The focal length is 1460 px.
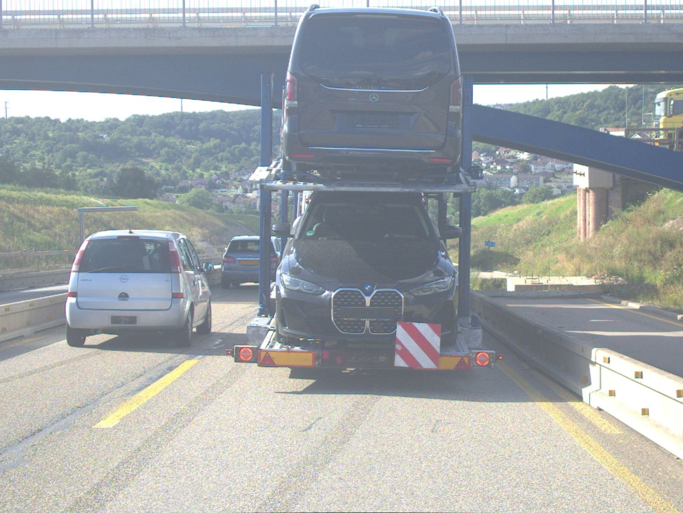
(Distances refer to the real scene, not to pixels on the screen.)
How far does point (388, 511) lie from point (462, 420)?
4.23 meters

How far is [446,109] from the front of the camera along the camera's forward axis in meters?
14.3

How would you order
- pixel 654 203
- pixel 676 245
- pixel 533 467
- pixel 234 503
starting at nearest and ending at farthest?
pixel 234 503 < pixel 533 467 < pixel 676 245 < pixel 654 203

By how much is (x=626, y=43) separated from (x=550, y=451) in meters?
30.2

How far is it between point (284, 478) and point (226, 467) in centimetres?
72

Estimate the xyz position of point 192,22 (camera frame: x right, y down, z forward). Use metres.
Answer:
(-4.02, -6.25, 39.42)

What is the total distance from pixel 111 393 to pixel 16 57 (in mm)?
29760

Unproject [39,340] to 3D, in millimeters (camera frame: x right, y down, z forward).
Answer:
(-4294, 1184, 20845)

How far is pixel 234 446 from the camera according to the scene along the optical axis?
10654 mm

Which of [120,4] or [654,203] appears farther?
[654,203]

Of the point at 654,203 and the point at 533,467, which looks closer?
the point at 533,467

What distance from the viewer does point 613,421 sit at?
39.8 ft

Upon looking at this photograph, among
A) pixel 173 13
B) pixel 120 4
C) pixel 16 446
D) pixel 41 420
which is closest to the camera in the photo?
pixel 16 446

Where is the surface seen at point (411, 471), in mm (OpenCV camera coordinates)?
(458, 1393, 9564)

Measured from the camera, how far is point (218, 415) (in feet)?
40.8

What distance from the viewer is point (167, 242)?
1924 centimetres

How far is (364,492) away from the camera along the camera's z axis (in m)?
8.69

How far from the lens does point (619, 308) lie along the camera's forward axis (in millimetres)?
31683

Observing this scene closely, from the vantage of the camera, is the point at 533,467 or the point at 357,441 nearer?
the point at 533,467

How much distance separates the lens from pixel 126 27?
42.6 meters

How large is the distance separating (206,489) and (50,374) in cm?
747

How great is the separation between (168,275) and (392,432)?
805 centimetres

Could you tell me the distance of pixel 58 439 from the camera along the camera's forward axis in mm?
10801
